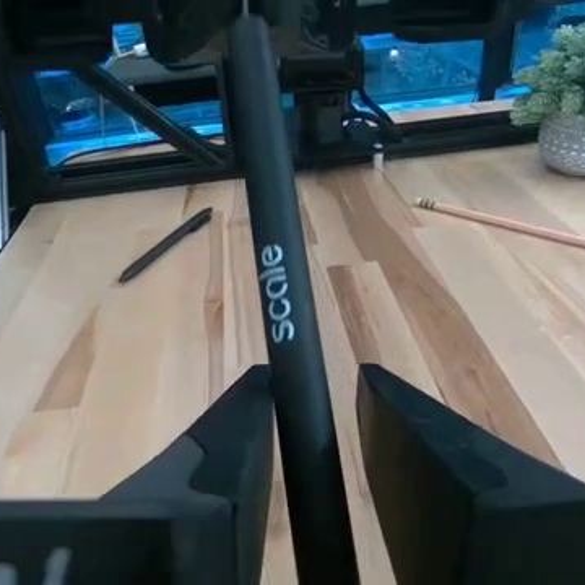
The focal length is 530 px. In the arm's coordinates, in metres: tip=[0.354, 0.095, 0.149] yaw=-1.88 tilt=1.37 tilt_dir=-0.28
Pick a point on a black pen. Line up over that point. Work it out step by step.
Black pen: at (202, 218)
Spot straight below the gripper: (323, 381)
Offset right in the image ≈ -0.102 m
Offset up in the image ≈ 0.411 m
Image right, in the arm's axes = (cos(yaw), sin(yaw)) = (cos(-1.88), sin(-1.88)) = (-0.304, -0.953)
Image up, in the arm's axes = (-sin(yaw), cos(yaw)) = (0.953, -0.304)
Move = offset right × image right + offset up × image up = -0.102 × (-0.304, -0.953) + 0.411 × (0.953, -0.304) = (0.423, -0.028) m
Goal = tip + move = (0.354, 0.095) + (0.423, -0.028) = (0.777, 0.067) m
Length of the move = √(0.423² + (-0.028)²) = 0.424 m
Lined up already (within 0.02 m)? 0.424 ≥ 0.02, so no
